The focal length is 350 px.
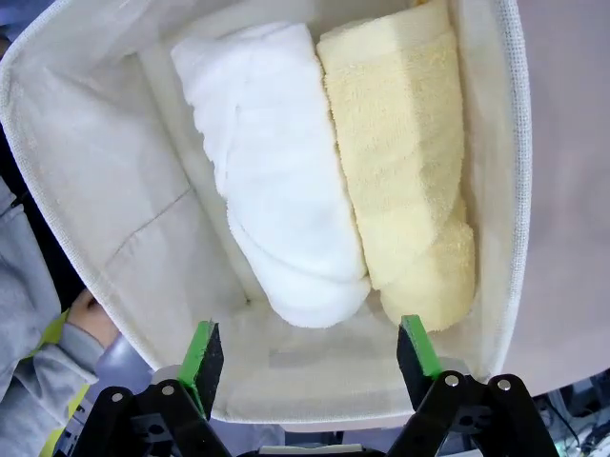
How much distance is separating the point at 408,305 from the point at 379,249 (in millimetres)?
51

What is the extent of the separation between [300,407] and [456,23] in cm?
26.4

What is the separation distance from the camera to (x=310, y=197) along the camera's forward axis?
203 mm

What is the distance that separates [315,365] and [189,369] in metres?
0.173

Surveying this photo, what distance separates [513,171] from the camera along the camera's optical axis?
114 millimetres

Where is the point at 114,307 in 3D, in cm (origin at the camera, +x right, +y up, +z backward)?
(-11.2, -4.4, -18.0)

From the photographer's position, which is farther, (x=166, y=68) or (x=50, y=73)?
(x=166, y=68)

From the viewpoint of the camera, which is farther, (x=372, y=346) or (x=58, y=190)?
(x=372, y=346)

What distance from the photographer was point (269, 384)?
0.256 m

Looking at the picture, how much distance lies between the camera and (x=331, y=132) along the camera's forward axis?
18.8 centimetres

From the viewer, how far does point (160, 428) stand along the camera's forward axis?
0.091 metres

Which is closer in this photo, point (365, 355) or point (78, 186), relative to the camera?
point (78, 186)

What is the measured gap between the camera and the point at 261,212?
21.1cm

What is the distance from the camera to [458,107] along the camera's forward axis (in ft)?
0.550

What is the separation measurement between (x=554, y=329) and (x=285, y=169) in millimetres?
385

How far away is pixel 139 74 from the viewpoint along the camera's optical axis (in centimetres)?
21.9

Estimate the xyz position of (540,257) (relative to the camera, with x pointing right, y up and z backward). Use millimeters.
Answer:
(234, -24, -286)
